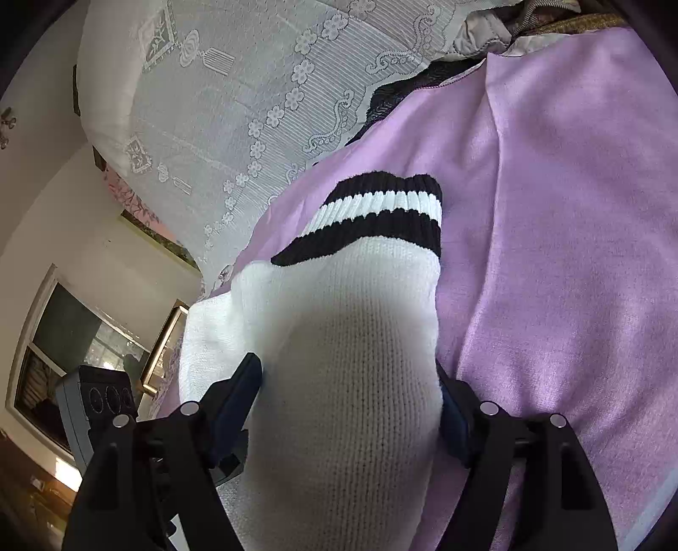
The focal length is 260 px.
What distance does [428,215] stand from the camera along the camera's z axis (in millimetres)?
136

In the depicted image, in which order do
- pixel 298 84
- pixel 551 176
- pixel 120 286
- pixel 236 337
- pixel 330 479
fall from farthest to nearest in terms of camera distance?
pixel 120 286 > pixel 298 84 > pixel 236 337 > pixel 551 176 > pixel 330 479

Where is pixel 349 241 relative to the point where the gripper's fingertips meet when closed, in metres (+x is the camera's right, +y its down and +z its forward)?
(0.003, -0.061, 0.008)

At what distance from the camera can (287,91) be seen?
382mm

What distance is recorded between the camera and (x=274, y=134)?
1.558 ft

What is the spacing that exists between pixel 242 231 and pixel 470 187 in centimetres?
69.2

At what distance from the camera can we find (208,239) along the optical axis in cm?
80.4

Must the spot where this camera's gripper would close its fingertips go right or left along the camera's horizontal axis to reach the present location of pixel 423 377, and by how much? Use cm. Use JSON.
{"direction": "right", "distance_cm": 2.9}

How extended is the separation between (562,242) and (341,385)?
4.32 inches

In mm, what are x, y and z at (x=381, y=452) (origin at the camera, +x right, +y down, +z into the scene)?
(13, 54, 73)

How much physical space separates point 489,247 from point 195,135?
0.69 meters

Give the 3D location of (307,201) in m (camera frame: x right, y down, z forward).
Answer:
(-0.040, -0.104, 0.300)

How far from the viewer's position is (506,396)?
0.08m

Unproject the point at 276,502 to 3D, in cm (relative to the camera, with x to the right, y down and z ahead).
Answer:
(-2.4, 7.8, 6.9)

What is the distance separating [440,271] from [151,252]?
5.839 feet

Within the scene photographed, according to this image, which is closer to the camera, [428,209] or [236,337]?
[428,209]

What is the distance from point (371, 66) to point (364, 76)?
25 mm

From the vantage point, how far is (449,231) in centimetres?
14.4

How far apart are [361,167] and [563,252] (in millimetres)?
239

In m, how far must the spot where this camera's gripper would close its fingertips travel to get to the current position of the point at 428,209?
0.10

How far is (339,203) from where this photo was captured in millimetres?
157

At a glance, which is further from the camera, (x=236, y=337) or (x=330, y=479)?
(x=236, y=337)

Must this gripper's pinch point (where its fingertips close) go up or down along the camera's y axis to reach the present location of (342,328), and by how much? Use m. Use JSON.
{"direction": "up", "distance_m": 0.021}

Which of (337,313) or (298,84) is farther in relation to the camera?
(298,84)

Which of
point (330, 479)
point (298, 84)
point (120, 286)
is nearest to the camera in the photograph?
point (330, 479)

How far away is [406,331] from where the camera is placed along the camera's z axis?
0.329 ft

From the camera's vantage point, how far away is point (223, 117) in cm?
45.0
